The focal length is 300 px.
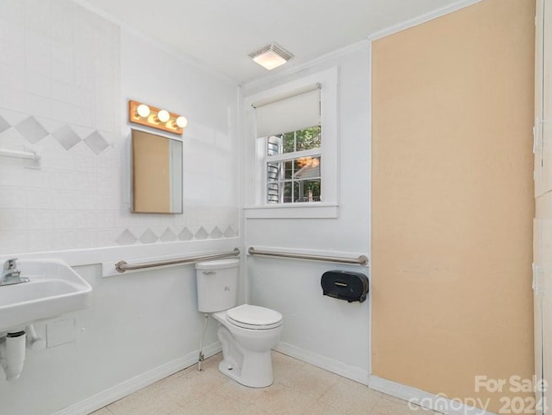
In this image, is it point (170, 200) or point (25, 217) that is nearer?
point (25, 217)

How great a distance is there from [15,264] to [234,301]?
1.40 metres

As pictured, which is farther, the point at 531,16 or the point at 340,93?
the point at 340,93

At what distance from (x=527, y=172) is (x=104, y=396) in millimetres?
2666

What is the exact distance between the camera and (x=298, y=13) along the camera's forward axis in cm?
182

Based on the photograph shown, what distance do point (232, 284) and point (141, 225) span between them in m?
0.81

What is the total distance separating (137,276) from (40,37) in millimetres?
1440

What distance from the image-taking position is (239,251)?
2698mm

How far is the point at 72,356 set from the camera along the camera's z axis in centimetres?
169

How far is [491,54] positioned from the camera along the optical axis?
1.63m

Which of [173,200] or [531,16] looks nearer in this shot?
[531,16]

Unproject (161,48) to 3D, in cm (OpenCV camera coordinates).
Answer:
(-81, -112, 215)

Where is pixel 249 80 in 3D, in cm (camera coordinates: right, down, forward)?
(-23, -112, 268)

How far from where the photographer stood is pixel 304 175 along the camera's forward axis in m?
2.48

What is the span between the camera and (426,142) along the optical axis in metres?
1.83

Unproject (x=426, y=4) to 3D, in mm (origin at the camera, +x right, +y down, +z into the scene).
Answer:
(872, -1175, 1751)

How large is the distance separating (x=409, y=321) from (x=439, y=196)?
79 cm

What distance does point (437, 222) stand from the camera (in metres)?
1.78

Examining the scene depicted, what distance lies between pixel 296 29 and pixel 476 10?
3.36 ft

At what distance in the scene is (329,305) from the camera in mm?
2229

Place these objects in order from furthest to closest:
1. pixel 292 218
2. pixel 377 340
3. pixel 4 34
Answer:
pixel 292 218 > pixel 377 340 > pixel 4 34

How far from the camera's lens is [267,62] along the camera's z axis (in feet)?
7.59

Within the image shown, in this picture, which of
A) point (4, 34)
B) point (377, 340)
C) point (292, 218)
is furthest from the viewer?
point (292, 218)
